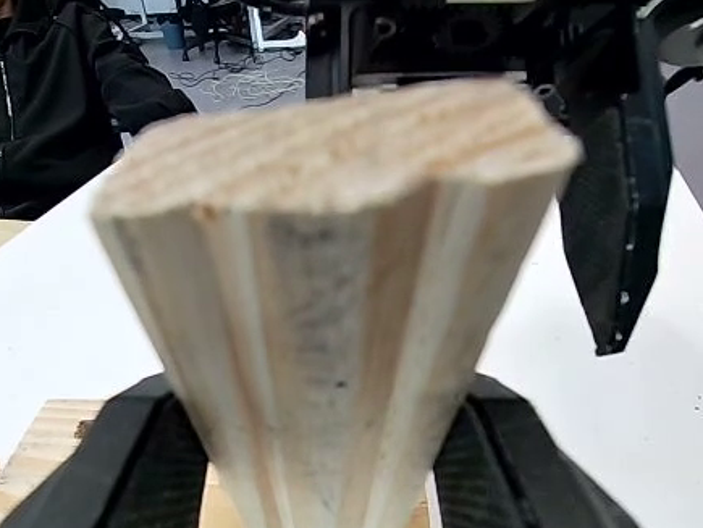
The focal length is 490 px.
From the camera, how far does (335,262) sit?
0.05 meters

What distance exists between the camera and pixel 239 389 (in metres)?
0.07

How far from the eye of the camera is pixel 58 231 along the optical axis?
0.51 meters

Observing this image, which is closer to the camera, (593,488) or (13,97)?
(593,488)

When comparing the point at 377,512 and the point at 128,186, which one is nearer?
the point at 128,186

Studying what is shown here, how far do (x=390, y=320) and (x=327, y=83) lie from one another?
0.10m

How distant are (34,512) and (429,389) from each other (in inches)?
2.05

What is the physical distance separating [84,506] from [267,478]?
0.03 meters

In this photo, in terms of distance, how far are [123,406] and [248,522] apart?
0.05 meters

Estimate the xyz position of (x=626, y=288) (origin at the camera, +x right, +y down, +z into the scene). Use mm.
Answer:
(60, 6, 114)

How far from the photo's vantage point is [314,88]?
0.472ft

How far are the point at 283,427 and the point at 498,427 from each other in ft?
0.10

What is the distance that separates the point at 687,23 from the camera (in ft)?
0.80

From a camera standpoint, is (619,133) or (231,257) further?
(619,133)

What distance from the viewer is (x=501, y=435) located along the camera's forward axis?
66mm

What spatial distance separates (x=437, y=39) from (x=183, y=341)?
12.2 cm

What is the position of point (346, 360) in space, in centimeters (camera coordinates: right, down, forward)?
(-0.1, 1.2, 6.1)

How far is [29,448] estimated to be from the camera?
0.591ft

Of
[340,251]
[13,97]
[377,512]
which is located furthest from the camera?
[13,97]

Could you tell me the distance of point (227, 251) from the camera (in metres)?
0.05

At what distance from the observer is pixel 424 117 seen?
0.06m

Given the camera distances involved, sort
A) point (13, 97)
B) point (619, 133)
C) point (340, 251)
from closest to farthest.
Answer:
point (340, 251), point (619, 133), point (13, 97)

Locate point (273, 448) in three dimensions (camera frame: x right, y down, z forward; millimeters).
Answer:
(-12, 29, 72)
